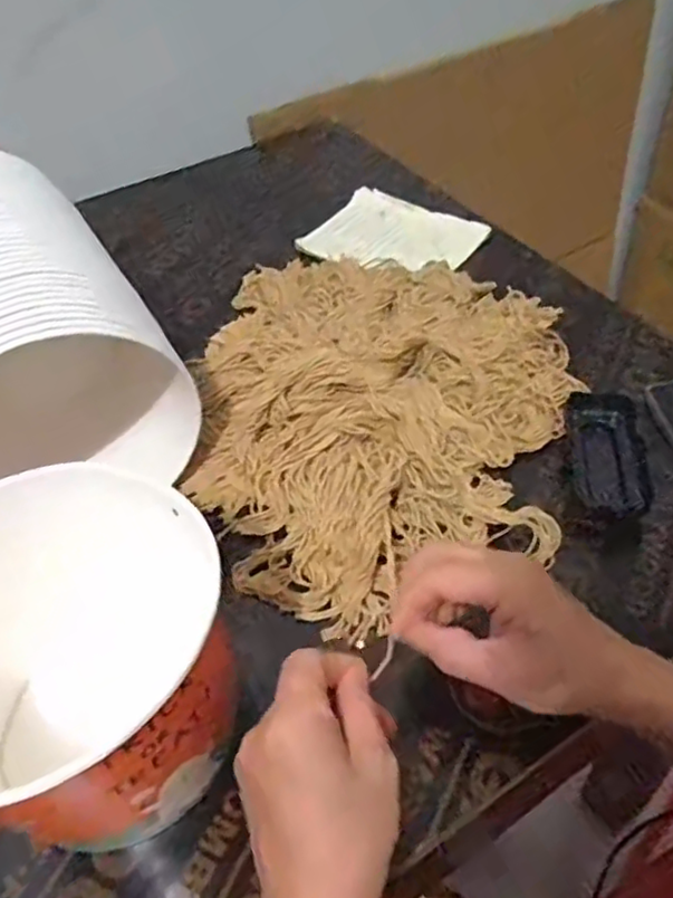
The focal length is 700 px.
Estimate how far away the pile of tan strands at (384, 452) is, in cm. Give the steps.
Edge pixels: (199, 388), (585, 388)
Real size ~ 30.4 cm
Size in the image = 585 - 199 = 386 px
Distance = focal length * real size / size in the image = 700 * 30.4 / 386 = 55.1 cm
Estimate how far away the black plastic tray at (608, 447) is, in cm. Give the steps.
Edge pixels: (596, 393), (616, 519)
Real size ~ 9.5 cm
Size in the image = sqrt((616 - 596)**2 + (519 - 393)**2) = 128 px
Distance = focal length * real size / size in the image = 700 * 9.5 / 128 = 52.0 cm
